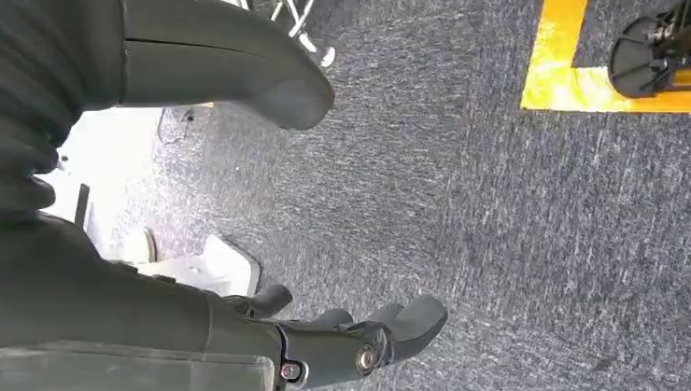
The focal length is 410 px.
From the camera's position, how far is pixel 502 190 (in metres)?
0.603

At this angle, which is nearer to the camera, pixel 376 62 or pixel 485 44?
pixel 485 44

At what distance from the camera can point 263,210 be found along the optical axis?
3.342 feet

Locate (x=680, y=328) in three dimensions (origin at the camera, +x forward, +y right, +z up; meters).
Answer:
(0.444, 0.366, -0.145)

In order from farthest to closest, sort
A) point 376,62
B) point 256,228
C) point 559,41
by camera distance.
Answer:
point 256,228 > point 376,62 > point 559,41

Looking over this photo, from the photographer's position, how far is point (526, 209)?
57.6cm

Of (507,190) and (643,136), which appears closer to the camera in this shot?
(643,136)

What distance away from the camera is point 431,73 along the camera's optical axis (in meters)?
0.719

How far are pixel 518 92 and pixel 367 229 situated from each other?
34.6 centimetres

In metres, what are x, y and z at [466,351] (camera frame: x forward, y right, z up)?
(0.606, 0.182, -0.236)

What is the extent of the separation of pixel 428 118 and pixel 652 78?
1.037 feet

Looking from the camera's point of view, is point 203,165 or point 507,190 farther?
point 203,165

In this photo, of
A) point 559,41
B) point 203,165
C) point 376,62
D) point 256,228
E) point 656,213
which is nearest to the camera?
point 656,213

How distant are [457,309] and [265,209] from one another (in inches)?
21.84

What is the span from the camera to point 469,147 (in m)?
0.651

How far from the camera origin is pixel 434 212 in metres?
0.677

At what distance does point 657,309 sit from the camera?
46.0cm

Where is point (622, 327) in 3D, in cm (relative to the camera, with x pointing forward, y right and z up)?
(47.9, 32.8, -15.6)

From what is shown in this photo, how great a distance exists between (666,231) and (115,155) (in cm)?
214.3

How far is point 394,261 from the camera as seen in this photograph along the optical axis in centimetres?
71.9

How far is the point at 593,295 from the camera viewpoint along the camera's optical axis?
50.5cm

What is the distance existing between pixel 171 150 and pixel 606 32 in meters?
1.365

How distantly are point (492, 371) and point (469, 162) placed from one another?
31.4 cm
